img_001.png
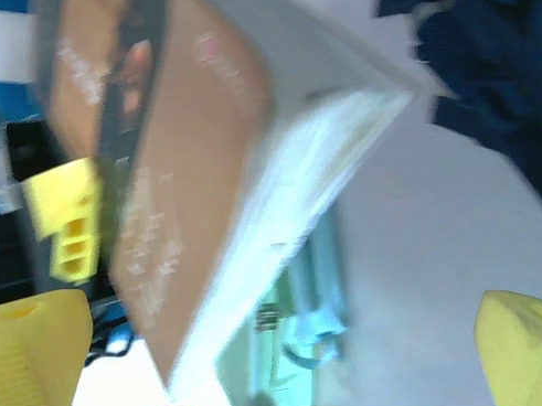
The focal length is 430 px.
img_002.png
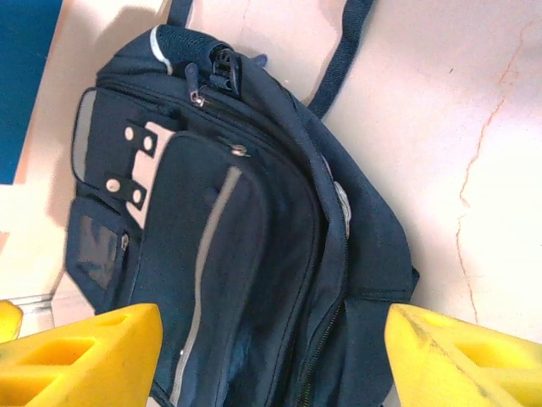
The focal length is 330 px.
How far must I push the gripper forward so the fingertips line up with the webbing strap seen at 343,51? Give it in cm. 23.7 cm
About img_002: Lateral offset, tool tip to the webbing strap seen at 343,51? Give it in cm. 5.9 cm to the right
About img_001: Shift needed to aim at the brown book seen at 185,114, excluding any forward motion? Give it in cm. 2.9 cm to the left, 2.6 cm up
